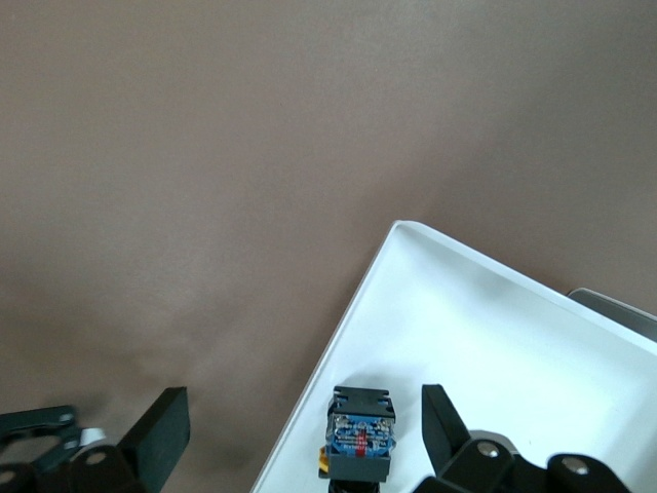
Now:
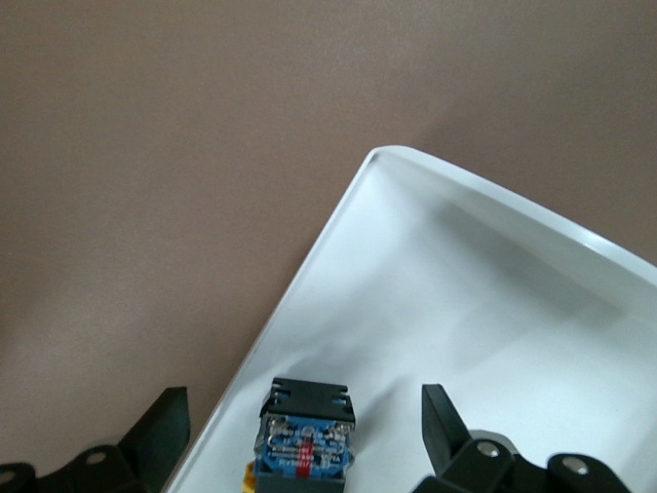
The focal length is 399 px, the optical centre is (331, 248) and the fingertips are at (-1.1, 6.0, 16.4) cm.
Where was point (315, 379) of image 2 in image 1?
[365, 386]
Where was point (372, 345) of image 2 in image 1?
[405, 360]
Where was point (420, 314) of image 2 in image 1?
[439, 336]
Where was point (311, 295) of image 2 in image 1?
[358, 326]
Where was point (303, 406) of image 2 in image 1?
[357, 407]
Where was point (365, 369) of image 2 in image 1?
[401, 377]
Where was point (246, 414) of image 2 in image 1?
[317, 412]
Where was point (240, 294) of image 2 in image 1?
[301, 315]
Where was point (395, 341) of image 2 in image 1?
[422, 356]
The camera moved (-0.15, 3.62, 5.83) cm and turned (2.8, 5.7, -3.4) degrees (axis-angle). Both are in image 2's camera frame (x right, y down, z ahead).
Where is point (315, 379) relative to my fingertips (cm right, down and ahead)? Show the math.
Match in image 1: (365, 386)
Lens distortion: small
Corrected for the turn = (365, 386) rotated by (-2.8, -5.7, 3.4) degrees = (317, 408)
Parallax in y = 408 − 379 = 29 px
Pixels from centre = 408 − 248 = 160 px
Depth = (focal length × move down − pixels from centre × move ahead) ÷ parallax = (399 × 3.62 − 160 × 5.83) ÷ 29 = (1444.38 − 932.8) ÷ 29 = 511.58 ÷ 29 = 17.6 cm
Right of the camera = (x − centre x) × depth ÷ focal length = (315 − 331) × 17.6 ÷ 399 = -0.7 cm
Down from the camera = (y − centre y) × depth ÷ focal length = (379 − 248) × 17.6 ÷ 399 = 5.8 cm
From the fingertips = (right, down, depth) − fingertips = (-0.7, 5.8, 17.6) − (-1.1, 6.0, 16.4) = (0.4, -0.2, 1.2) cm
Is that point where the fingertips would close? maybe
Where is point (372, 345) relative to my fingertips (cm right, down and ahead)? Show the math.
Match in image 1: (405, 360)
Lens distortion: small
Corrected for the turn = (405, 360) rotated by (-2.8, -5.7, 3.4) degrees = (358, 383)
Parallax in y = 383 − 345 = 38 px
Pixels from centre = 383 − 248 = 135 px
Depth = (focal length × move down − pixels from centre × move ahead) ÷ parallax = (399 × 3.62 − 135 × 5.83) ÷ 38 = (1444.38 − 787.05) ÷ 38 = 657.33 ÷ 38 = 17.3 cm
Right of the camera = (x − centre x) × depth ÷ focal length = (372 − 331) × 17.3 ÷ 399 = 1.8 cm
Down from the camera = (y − centre y) × depth ÷ focal length = (345 − 248) × 17.3 ÷ 399 = 4.2 cm
From the fingertips = (right, down, depth) − fingertips = (1.8, 4.2, 17.3) − (-1.1, 6.0, 16.4) = (2.9, -1.8, 0.9) cm
Is that point where the fingertips would close? maybe
